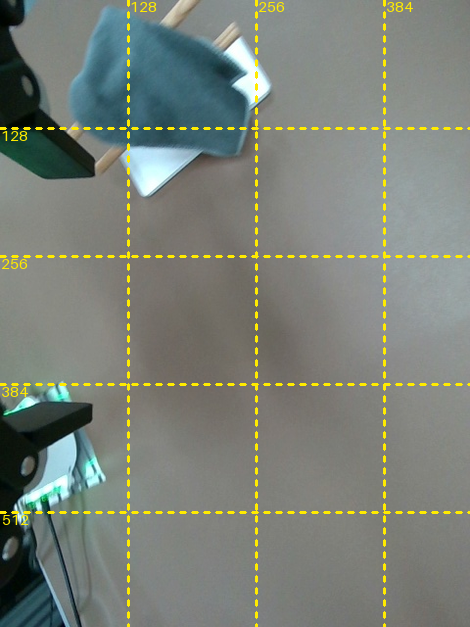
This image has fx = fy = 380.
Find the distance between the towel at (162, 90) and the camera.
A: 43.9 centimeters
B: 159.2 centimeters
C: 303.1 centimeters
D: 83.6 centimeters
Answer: A: 43.9 centimeters
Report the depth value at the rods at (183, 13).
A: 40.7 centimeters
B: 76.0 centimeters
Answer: A: 40.7 centimeters
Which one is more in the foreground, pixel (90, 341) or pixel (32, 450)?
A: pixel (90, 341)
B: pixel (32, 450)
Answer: B: pixel (32, 450)
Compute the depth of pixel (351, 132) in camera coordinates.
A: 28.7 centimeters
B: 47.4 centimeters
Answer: B: 47.4 centimeters
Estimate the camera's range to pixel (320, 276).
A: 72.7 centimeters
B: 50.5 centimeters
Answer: B: 50.5 centimeters
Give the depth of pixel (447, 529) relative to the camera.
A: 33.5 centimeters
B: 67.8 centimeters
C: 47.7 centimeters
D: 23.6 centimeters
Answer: C: 47.7 centimeters
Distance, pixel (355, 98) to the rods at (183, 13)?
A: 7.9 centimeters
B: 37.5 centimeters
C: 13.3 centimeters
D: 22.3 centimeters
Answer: D: 22.3 centimeters
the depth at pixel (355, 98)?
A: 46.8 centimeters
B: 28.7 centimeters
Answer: A: 46.8 centimeters
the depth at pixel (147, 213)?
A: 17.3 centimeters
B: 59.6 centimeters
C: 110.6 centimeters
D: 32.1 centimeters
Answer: B: 59.6 centimeters
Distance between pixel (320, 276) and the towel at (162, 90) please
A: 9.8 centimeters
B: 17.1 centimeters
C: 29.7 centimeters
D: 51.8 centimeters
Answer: C: 29.7 centimeters
